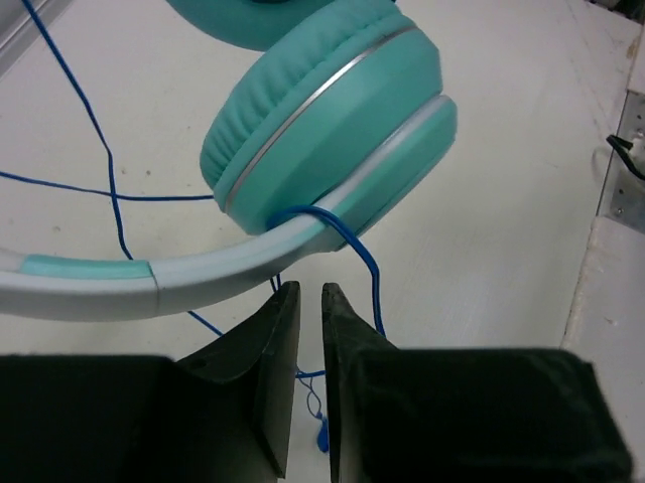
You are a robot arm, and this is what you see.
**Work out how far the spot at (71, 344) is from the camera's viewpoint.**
37.3 centimetres

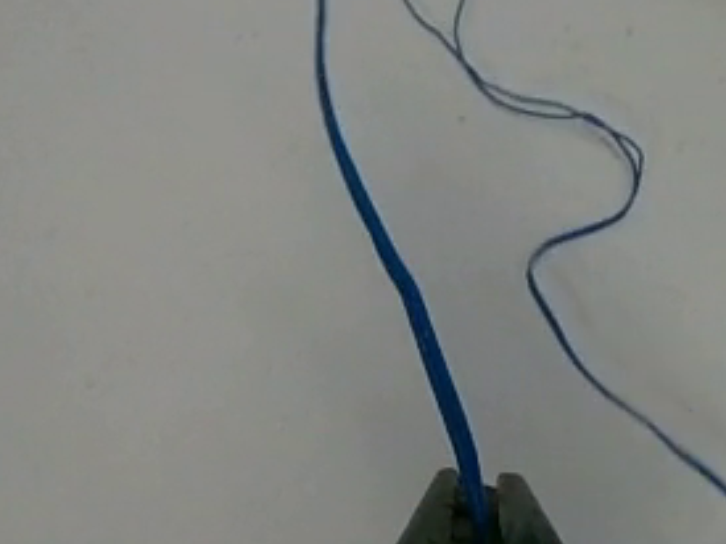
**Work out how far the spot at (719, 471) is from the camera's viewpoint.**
30.7 centimetres

